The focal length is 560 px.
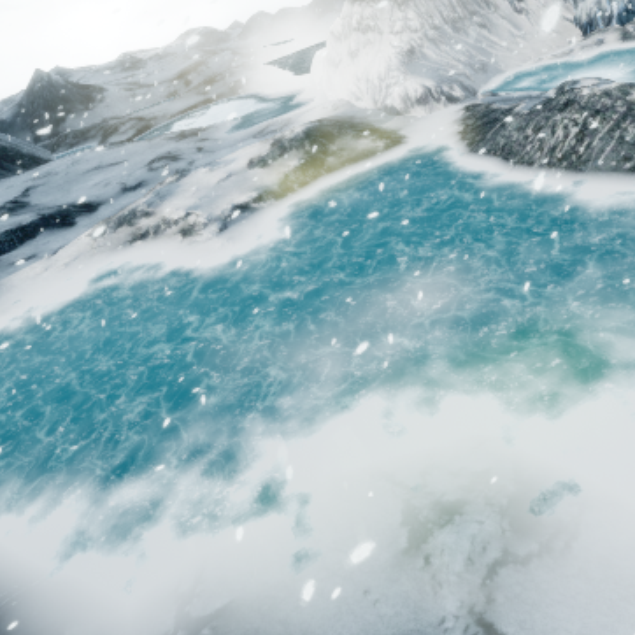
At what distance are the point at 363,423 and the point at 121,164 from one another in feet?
57.5

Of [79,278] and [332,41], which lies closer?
[79,278]

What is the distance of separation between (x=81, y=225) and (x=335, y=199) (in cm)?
730

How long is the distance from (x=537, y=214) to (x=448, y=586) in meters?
6.05

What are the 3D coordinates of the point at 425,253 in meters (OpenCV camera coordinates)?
(1.72, -1.05, 8.72)

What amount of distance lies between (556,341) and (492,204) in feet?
12.5

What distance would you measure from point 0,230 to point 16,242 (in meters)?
1.00

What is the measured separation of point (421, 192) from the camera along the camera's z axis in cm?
1070

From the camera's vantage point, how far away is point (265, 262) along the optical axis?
10193mm

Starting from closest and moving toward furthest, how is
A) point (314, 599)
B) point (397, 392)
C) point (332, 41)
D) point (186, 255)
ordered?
point (314, 599) < point (397, 392) < point (186, 255) < point (332, 41)

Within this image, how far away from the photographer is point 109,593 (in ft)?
18.0

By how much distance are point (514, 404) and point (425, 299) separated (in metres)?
2.40

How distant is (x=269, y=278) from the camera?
9714 mm

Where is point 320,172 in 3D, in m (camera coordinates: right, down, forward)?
(0.08, -3.40, 12.64)

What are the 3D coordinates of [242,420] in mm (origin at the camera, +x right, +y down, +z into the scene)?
(-847, 1141, 6953)

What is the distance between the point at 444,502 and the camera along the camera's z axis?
4822 mm

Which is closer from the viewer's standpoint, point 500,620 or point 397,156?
point 500,620

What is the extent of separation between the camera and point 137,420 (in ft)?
25.4

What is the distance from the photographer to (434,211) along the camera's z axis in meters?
9.84

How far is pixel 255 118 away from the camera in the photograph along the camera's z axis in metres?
21.7

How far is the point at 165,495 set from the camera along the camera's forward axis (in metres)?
6.38

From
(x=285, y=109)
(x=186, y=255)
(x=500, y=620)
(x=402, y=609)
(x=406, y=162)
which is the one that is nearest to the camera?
(x=500, y=620)

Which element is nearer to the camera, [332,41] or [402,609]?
[402,609]
